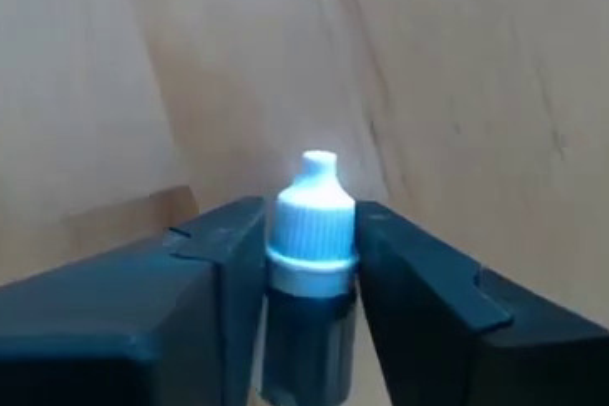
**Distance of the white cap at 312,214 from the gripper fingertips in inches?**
0.8 inches

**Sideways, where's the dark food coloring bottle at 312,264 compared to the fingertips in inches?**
0.1 inches left

